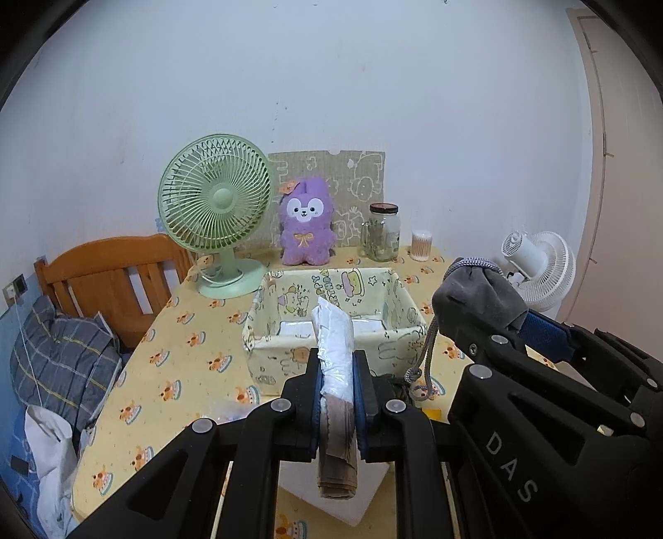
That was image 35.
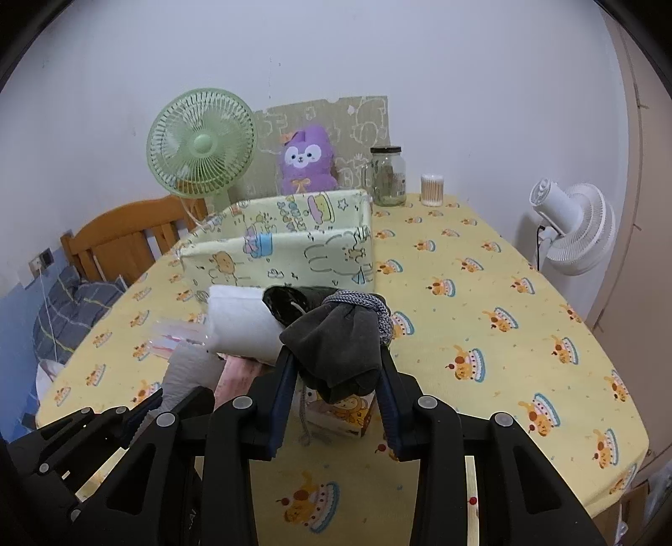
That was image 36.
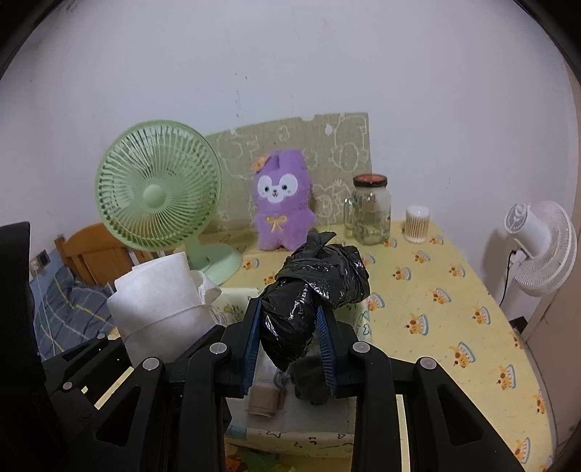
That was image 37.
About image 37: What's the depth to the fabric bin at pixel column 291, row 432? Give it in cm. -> 10.7
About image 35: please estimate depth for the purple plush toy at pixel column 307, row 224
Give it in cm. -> 59.2
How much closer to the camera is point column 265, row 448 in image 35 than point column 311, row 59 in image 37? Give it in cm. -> 31.3
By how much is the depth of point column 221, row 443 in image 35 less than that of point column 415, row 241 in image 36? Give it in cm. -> 34.1
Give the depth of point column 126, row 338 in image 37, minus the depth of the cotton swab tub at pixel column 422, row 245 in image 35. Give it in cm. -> -53.4
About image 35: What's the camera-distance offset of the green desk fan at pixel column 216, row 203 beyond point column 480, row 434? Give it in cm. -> 32.0
